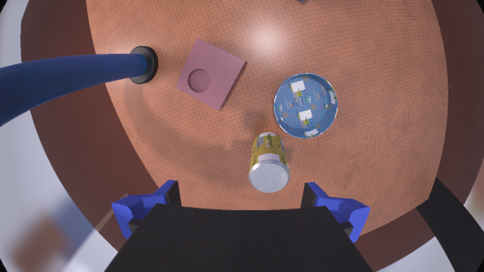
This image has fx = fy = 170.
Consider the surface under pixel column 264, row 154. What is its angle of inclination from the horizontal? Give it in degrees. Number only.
90

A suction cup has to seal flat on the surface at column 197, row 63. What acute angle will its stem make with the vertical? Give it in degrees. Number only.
0

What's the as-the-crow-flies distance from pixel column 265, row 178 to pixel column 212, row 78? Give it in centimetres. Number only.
19.2

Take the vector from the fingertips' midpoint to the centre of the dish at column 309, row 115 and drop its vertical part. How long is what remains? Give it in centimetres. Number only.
9.5

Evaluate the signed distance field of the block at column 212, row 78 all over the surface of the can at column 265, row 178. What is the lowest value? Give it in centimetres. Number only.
9.5

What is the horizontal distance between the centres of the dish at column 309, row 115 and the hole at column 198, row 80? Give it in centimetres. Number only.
20.0

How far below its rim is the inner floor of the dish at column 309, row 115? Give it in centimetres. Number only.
3.9

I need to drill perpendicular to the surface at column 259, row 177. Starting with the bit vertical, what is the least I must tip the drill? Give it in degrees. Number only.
0

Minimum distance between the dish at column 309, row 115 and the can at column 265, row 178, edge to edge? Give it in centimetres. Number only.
2.4

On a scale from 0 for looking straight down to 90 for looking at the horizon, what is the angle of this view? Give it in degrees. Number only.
24

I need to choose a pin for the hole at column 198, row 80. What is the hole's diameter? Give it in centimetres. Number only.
4.5

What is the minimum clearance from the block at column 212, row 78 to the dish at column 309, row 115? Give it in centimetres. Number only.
7.3

